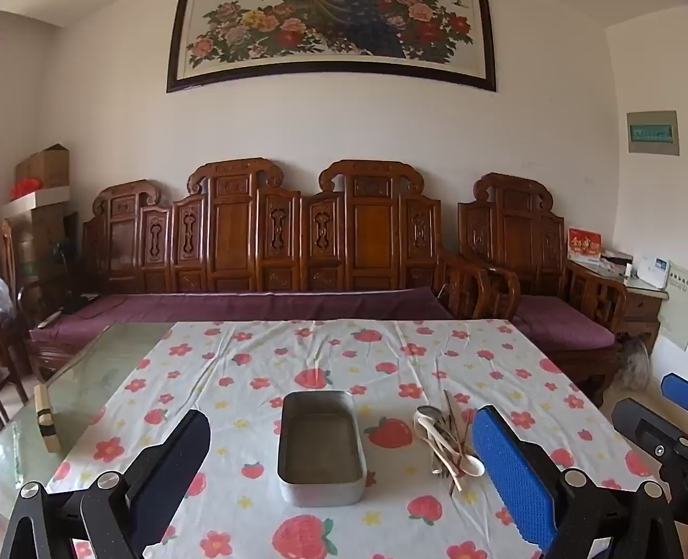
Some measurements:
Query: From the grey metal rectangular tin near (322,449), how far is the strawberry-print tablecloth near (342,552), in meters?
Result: 0.192
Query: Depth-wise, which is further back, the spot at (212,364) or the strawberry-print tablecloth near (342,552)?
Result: spot at (212,364)
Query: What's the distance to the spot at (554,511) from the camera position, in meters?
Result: 0.052
